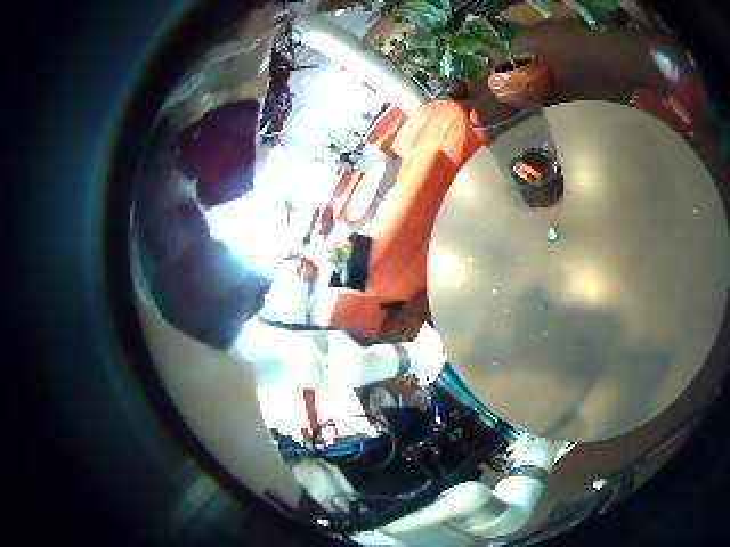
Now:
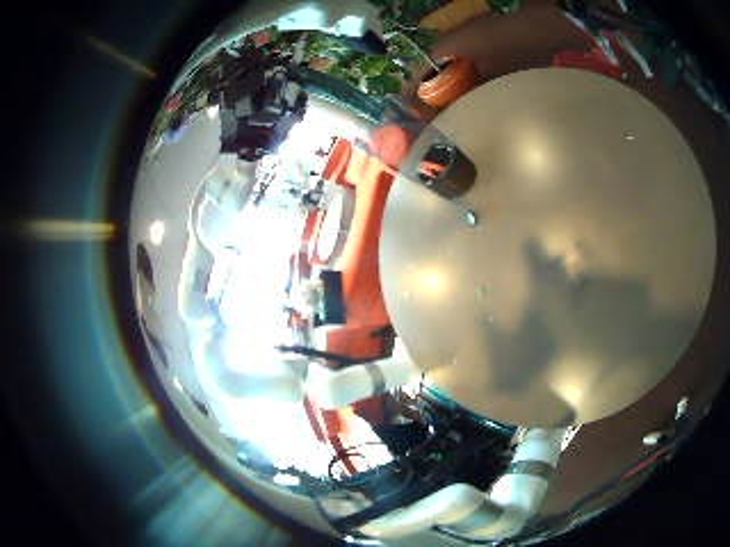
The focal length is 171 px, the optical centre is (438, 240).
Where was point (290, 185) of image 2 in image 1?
[331, 140]
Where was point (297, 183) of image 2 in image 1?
[338, 140]
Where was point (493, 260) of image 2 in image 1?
[562, 281]
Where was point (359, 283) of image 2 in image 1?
[387, 254]
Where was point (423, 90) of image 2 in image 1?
[493, 80]
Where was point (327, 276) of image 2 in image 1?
[357, 240]
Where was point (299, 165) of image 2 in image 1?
[344, 123]
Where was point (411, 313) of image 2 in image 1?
[457, 306]
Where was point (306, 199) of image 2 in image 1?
[344, 157]
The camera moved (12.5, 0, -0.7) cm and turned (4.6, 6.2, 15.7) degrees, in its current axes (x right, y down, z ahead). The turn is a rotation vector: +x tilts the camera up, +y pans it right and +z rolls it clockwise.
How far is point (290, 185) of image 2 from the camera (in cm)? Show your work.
Match in image 1: (331, 140)
Lens distortion: too large to triangulate
Depth by eye ~ 394.5 cm
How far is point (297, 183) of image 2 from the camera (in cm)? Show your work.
Match in image 1: (338, 140)
Lens distortion: too large to triangulate
Depth by eye ~ 408.6 cm
